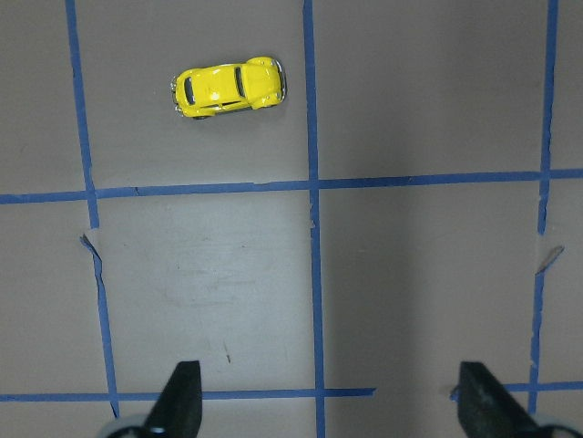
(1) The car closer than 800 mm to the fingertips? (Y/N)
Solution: Y
